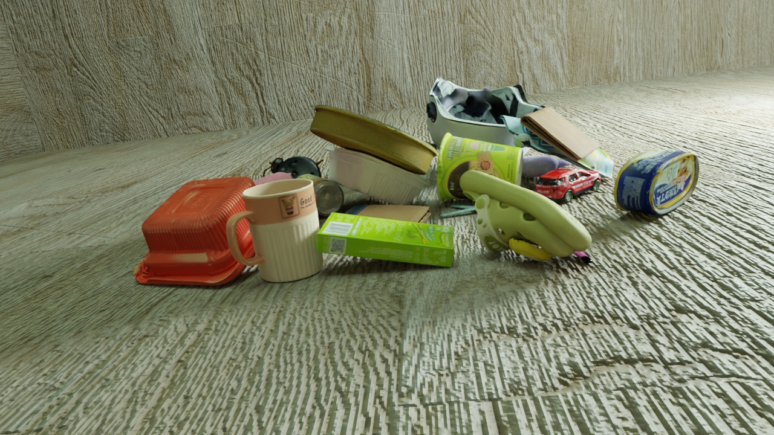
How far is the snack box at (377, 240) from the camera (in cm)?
66.3
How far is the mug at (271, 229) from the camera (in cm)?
65.3
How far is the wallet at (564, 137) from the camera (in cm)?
89.8
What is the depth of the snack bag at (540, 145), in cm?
92.4
